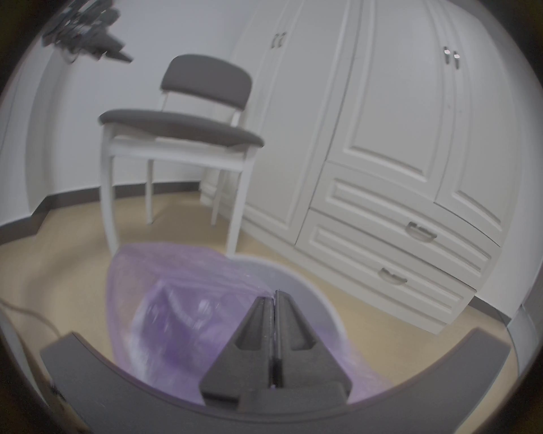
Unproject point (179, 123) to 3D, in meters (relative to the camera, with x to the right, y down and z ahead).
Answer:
(-0.177, -0.180, 0.223)

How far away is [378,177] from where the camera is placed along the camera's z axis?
403mm

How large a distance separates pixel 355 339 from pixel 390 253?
30.6 cm

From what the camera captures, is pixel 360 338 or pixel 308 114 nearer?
pixel 360 338

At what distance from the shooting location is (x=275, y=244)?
27.32 inches

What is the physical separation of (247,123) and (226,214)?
20.53 inches

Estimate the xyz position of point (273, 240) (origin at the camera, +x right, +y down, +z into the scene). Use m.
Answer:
(0.009, 0.109, 0.696)

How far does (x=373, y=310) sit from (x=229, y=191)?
2.963ft

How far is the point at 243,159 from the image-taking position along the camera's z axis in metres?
0.338

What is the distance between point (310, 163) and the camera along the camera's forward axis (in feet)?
1.729

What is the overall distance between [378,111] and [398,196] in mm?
292

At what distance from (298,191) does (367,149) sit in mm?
296

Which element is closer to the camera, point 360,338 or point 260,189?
point 360,338

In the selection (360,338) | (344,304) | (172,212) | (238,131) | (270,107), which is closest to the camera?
(238,131)

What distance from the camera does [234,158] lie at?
0.326m

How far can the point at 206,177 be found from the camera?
3.079ft

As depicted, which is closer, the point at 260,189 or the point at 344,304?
the point at 344,304

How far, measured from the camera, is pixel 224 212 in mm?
862

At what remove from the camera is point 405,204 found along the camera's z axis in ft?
1.194

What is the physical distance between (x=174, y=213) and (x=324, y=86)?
0.959 m

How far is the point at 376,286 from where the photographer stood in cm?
45.1

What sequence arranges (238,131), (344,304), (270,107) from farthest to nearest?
1. (270,107)
2. (344,304)
3. (238,131)

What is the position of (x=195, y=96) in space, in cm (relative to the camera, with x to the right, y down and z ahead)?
(-32.7, -52.0, 47.1)
